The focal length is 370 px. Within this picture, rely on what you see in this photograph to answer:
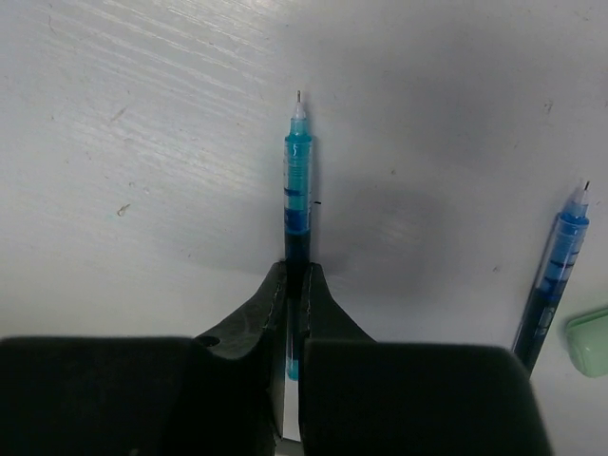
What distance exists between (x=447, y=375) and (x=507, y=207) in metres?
0.120

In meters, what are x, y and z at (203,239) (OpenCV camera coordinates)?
(-0.042, 0.006, 0.143)

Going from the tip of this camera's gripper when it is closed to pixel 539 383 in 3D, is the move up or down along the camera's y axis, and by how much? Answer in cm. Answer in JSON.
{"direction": "down", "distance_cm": 5.6}

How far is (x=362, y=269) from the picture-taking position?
5.82 inches

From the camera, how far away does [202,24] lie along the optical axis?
10.9 cm

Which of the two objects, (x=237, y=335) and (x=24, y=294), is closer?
(x=237, y=335)

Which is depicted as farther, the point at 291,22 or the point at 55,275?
the point at 55,275

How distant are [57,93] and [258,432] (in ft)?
0.394

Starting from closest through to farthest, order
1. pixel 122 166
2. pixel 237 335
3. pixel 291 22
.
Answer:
pixel 237 335 → pixel 291 22 → pixel 122 166

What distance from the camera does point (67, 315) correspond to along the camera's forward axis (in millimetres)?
164

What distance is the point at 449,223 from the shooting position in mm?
137

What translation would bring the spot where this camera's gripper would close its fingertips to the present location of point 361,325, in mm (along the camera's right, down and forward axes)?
(27, 24, 12)

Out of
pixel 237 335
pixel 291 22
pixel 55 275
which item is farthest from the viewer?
pixel 55 275

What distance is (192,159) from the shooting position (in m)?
0.129

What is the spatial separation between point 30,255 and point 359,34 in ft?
0.493

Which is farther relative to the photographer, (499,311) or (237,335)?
(499,311)

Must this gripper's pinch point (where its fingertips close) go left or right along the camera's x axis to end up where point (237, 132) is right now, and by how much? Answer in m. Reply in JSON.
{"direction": "left", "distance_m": 0.019}

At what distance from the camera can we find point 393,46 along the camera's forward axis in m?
0.111

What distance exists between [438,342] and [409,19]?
0.438 feet

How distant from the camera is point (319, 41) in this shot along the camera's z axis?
0.363 ft

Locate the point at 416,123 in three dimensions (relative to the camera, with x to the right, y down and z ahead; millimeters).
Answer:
(34, -33, 121)

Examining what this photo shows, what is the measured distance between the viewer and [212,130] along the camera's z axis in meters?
0.124

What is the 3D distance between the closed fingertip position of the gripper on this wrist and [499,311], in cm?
8.6

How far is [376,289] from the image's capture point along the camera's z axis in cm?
15.2

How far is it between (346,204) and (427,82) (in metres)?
0.048

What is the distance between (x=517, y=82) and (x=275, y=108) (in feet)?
0.249

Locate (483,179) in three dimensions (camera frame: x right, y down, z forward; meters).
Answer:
(0.059, -0.016, 0.129)
